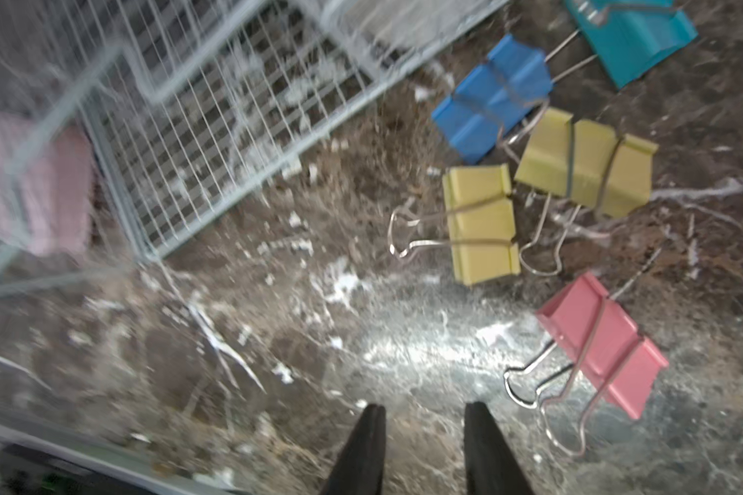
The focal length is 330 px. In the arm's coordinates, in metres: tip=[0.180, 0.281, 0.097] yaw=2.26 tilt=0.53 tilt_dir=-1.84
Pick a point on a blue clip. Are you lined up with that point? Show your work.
Blue clip: pixel (619, 0)
Going straight down, the gripper lands at: (475, 328)
Gap right in the image ≈ 0.060 m
Gap up in the image ≈ 0.136 m
Image right, in the arm's axes = (cos(yaw), sin(yaw)) = (cos(2.26), sin(2.26)) = (-0.636, 0.772)
Image up, in the arm's axes = (-sin(yaw), cos(yaw)) = (-0.772, -0.636)
Move = gap right · image right + gap up · image up = 0.060 · (-0.636, 0.772) + 0.136 · (-0.772, -0.636) = (-0.143, -0.040) m
Target = tip + move = (0.180, 0.281) + (-0.143, -0.040) = (0.037, 0.241) m
Distance to move = √((-0.143)² + (-0.040)²) = 0.148 m
Lined up (within 0.02 m)? 0.148 ≥ 0.02, so no
